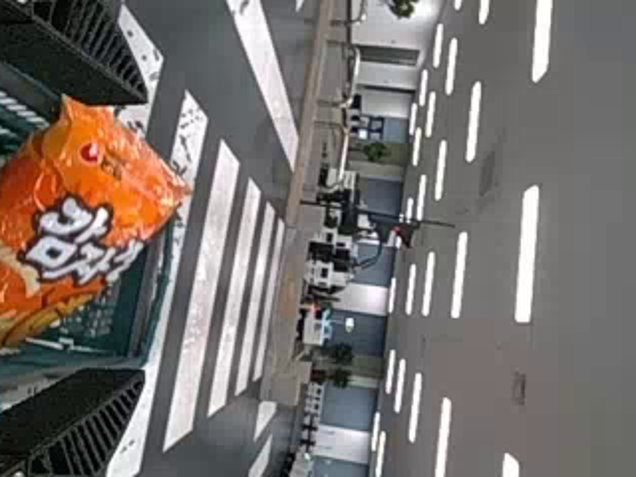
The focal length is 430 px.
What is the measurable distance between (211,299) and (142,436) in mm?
1197

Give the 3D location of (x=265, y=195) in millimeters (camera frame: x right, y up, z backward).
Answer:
(-608, 494, -4971)

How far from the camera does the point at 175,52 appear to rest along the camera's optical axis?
231.3cm

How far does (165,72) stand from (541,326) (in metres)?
3.346

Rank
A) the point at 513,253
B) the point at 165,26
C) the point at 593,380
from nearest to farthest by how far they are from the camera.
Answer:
the point at 165,26 < the point at 593,380 < the point at 513,253

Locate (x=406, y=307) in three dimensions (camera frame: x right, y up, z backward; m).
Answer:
(2.265, -1.762, -11.111)

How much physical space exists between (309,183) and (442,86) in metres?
4.709

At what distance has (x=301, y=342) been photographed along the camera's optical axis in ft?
30.847

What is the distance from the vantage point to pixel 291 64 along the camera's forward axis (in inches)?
212.32

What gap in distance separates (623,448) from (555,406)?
0.768 metres

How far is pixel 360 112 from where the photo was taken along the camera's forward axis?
1486.1cm

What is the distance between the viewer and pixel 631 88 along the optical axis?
276.9 cm

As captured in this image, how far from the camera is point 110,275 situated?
1.150 feet

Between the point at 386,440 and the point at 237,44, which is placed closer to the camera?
the point at 237,44

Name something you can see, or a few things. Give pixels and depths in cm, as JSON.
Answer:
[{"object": "orange snack bag", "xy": [78, 217], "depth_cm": 28.0}, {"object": "crate", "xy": [130, 309], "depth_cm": 41.9}]

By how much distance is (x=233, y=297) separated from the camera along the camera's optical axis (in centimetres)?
418.5

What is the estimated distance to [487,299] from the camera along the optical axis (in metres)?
4.995

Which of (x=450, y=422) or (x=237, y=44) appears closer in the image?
(x=237, y=44)
